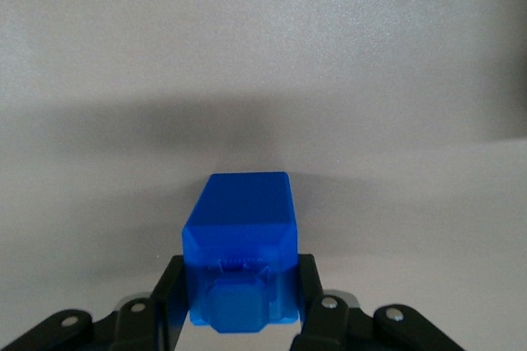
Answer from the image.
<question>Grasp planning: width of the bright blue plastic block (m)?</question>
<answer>0.045</answer>
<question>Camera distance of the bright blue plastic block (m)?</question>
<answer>0.141</answer>
